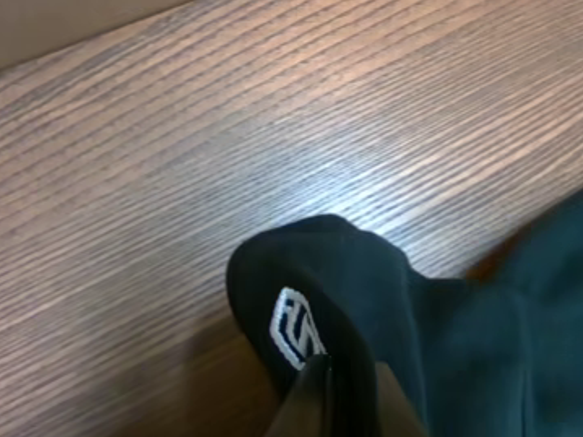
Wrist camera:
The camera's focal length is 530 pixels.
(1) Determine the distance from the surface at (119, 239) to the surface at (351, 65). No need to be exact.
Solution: 153 millimeters.
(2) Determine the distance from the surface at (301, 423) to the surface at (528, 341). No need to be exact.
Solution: 220 millimeters.
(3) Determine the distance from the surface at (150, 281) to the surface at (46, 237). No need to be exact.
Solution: 54 millimeters.
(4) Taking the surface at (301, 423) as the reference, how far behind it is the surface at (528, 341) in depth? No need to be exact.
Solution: 183 millimeters.
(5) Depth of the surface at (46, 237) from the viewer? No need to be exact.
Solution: 269 millimeters.
